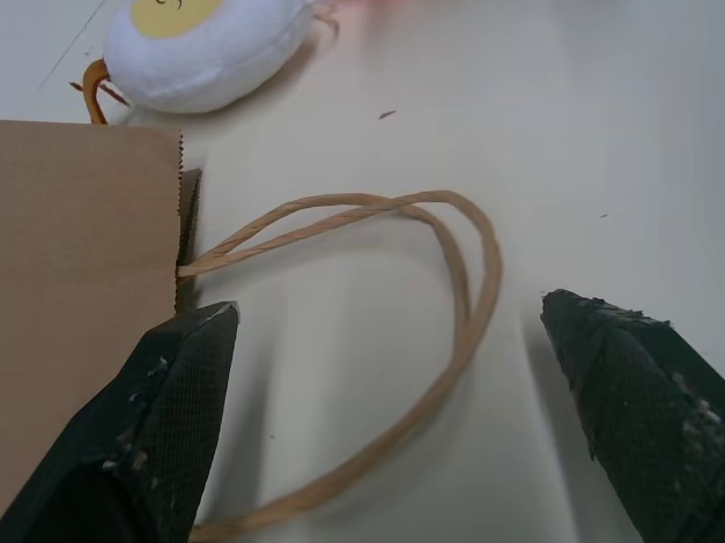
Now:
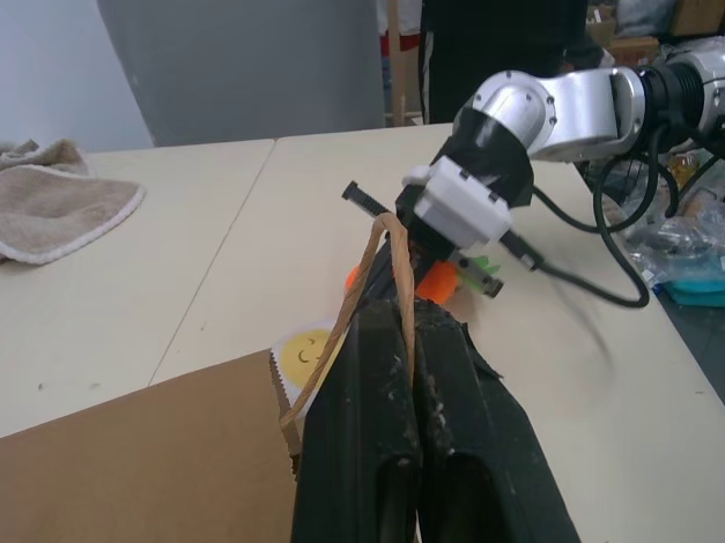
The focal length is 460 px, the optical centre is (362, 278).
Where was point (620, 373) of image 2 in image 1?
out of view
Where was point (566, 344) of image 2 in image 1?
out of view
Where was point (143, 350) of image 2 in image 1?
[17, 89]
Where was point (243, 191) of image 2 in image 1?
out of view
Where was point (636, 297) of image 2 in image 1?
out of view
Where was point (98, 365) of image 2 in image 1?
out of view
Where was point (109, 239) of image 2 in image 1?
out of view
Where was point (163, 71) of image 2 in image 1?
out of view
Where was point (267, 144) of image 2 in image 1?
out of view
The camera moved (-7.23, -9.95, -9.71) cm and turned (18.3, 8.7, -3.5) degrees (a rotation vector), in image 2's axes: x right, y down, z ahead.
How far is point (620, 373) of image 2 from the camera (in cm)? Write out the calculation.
Match in image 1: out of view, so can't triangulate
Estimated depth ≈ 29.4 cm
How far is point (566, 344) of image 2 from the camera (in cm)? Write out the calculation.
Match in image 1: out of view, so can't triangulate
Estimated depth ≈ 31.5 cm
